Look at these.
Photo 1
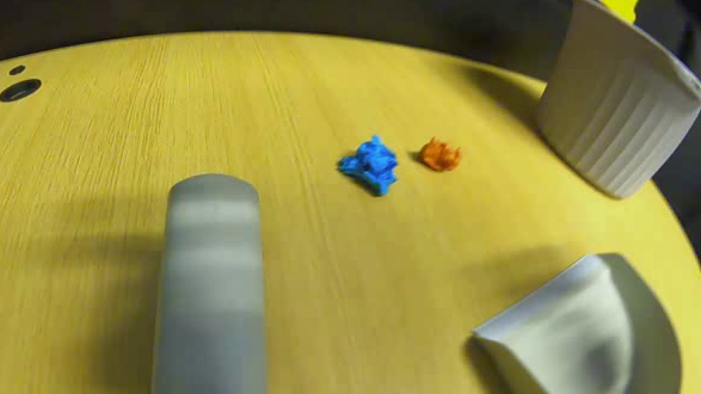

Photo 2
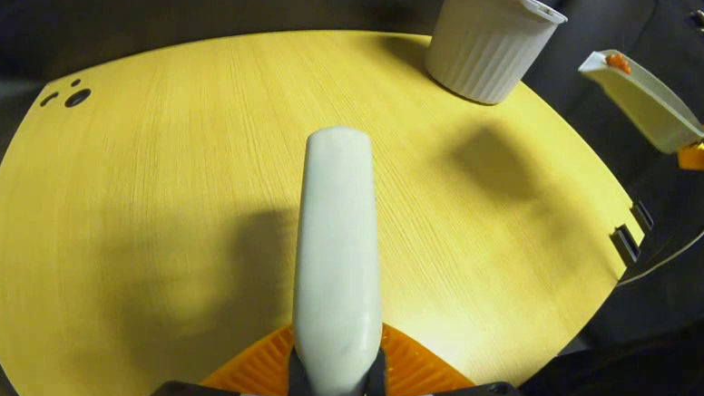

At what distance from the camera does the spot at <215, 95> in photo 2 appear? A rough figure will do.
14 inches.
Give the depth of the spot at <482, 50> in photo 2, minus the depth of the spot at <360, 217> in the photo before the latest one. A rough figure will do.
4 inches.
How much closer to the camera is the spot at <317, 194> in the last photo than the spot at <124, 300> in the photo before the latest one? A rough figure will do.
2 inches.
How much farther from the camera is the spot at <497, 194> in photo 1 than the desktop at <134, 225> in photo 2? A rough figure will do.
5 inches.
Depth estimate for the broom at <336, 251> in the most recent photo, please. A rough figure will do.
5 inches.
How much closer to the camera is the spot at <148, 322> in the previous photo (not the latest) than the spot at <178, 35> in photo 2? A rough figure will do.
9 inches.
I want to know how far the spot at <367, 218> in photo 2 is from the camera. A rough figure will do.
5 inches.
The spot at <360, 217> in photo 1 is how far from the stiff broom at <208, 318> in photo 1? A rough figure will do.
7 inches.
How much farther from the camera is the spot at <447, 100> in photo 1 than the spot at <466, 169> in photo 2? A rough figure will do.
4 inches.
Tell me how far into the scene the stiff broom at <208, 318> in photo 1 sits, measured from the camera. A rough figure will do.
4 inches.
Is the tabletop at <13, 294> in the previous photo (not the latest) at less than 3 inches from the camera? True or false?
False.
